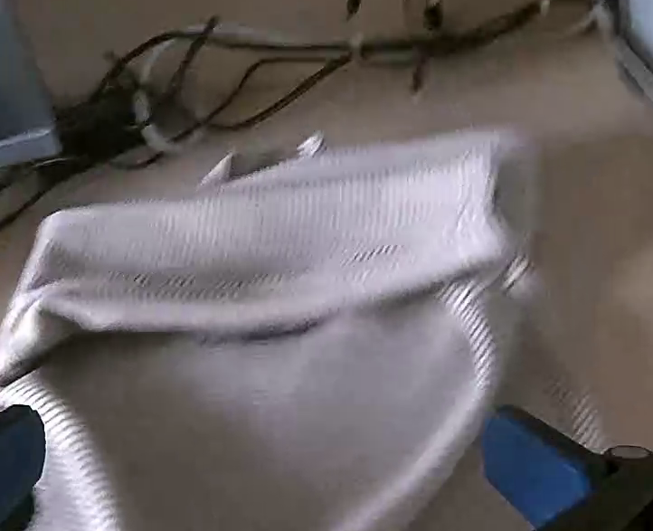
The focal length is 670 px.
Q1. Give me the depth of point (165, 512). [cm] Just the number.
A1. 25.2

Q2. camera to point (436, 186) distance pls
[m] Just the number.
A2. 0.335

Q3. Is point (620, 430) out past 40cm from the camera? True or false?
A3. false

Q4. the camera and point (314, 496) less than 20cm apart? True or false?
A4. false

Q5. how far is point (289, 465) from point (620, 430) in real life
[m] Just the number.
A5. 0.134

